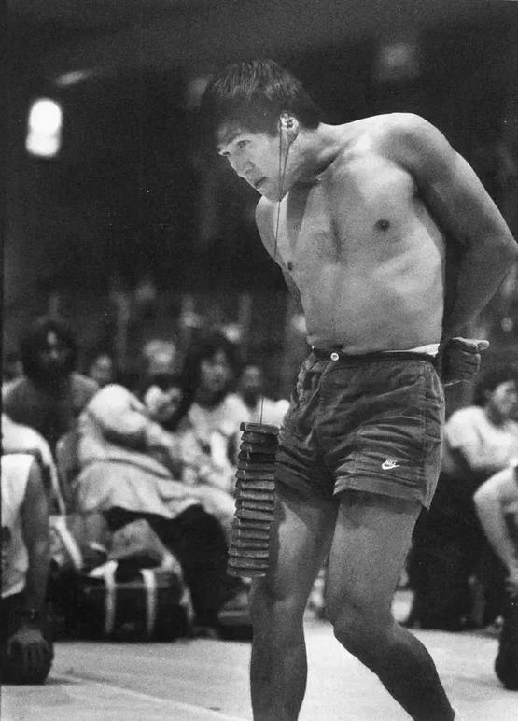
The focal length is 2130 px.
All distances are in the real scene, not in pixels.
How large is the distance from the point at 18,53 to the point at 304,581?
1738 mm

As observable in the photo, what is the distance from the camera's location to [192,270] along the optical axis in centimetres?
519

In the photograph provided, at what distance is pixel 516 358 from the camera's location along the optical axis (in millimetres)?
5200

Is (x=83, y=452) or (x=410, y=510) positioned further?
(x=83, y=452)

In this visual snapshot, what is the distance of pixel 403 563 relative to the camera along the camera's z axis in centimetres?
428

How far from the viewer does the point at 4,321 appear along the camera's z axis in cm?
551

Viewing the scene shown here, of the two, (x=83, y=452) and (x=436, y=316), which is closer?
(x=436, y=316)

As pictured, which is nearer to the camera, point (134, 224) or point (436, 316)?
point (436, 316)

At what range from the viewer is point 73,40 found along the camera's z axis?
5.31m

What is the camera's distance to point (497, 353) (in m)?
5.10

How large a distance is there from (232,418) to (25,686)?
89cm

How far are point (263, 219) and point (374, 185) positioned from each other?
49 cm

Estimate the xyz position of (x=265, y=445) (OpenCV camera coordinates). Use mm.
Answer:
(13, 171, 4312)

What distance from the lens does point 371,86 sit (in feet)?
15.7

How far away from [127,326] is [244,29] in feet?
2.87

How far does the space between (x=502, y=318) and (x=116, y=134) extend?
1.05m

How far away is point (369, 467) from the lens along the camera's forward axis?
163 inches

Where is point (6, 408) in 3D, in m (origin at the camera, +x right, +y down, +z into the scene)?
(-0.67, 0.13, 5.63)

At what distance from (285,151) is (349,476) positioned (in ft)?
2.27

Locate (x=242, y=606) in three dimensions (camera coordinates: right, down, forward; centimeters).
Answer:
(-4, 64, 550)

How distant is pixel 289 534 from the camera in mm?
4271
